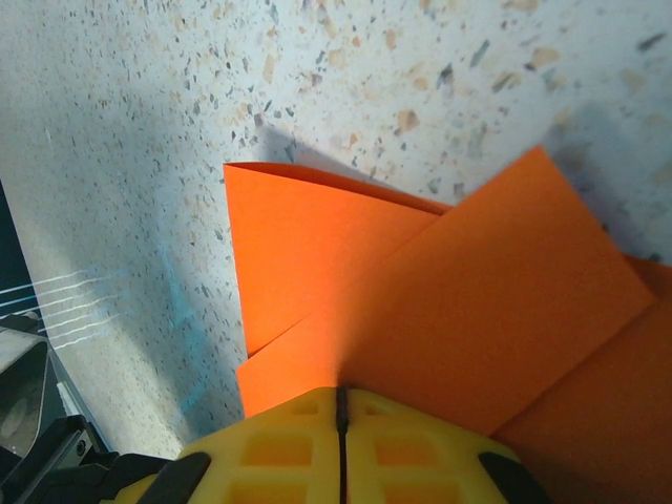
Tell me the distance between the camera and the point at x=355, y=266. 7.7 cm.
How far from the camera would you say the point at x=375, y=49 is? Depth: 6.5 cm.
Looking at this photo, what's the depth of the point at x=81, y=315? Roughly 33.2 cm from the viewpoint.
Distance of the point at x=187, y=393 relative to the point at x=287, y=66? ~15.1 cm
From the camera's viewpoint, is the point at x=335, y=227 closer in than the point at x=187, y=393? yes
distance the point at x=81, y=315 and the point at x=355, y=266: Somewhere around 33.5 cm.
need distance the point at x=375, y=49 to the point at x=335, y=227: roughly 3.1 cm
